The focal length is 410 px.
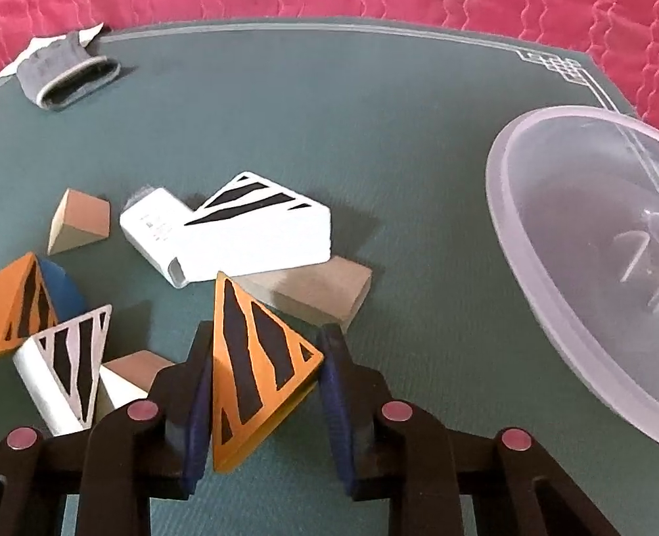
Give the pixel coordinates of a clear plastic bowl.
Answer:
[627,282]

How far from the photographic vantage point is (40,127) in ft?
0.884

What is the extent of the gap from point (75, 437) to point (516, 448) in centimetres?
9.1

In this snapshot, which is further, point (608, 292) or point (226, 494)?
point (608, 292)

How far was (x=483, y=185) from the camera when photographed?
21.9 centimetres

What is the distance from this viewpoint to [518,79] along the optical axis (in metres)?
0.314

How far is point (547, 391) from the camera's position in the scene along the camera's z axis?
143mm

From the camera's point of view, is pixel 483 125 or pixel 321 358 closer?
pixel 321 358

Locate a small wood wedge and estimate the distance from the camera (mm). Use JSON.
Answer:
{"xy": [78, 221], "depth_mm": 181}

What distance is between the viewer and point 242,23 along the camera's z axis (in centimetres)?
39.9

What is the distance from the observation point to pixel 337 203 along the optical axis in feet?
0.683

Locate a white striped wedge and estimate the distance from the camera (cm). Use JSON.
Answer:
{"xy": [265, 223], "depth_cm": 14.1}

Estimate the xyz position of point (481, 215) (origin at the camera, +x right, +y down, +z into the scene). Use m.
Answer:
(0.082, -0.026, 0.204)

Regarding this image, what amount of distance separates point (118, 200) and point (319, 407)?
6.40 inches

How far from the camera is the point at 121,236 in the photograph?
0.628 feet

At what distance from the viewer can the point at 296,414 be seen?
5.50 inches

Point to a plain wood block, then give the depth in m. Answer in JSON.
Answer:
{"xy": [322, 291], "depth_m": 0.157}

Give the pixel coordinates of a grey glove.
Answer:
[64, 72]

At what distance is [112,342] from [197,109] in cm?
19.2

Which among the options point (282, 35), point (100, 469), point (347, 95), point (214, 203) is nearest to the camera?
point (100, 469)

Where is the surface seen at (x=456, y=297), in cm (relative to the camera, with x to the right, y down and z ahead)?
(5.6, 1.4, 17.2)

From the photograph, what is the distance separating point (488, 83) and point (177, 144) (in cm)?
25.7

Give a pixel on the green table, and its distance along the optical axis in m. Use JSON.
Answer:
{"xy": [397, 150], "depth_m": 0.238}
